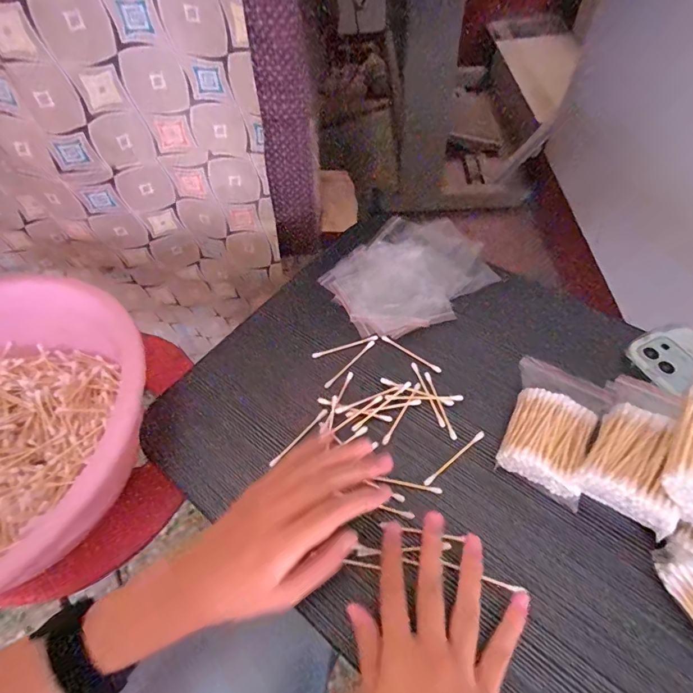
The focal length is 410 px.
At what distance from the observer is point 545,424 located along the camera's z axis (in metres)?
0.334

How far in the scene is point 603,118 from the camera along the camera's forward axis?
1040 mm

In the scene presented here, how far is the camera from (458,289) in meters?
0.454

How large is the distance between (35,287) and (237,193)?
0.253 meters

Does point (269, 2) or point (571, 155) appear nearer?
point (269, 2)

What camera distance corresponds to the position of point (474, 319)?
1.422ft

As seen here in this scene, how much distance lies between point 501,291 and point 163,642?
42.5cm

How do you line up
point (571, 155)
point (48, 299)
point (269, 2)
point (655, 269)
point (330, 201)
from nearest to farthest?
point (269, 2) → point (48, 299) → point (330, 201) → point (655, 269) → point (571, 155)

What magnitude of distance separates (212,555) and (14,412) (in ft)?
1.119

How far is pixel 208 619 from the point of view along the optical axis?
10.36 inches

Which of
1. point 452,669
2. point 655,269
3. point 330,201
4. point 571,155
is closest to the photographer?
point 452,669

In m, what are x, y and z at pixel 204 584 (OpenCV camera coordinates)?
(-0.090, 0.151, 0.263)

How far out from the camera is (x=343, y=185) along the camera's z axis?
0.659 meters

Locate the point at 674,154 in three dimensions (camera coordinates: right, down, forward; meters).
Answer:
(0.748, -0.439, 0.945)

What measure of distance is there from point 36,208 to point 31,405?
0.833 feet

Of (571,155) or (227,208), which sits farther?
(571,155)

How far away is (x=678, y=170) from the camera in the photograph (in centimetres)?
94.6

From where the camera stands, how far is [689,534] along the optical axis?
290 mm

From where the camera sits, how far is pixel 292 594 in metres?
0.268

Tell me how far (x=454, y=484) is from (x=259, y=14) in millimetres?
466

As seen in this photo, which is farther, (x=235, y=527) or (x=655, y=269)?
(x=655, y=269)

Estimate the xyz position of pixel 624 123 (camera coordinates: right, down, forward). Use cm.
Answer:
(67.5, -54.2, 100.4)

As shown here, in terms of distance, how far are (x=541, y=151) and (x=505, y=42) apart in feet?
2.292
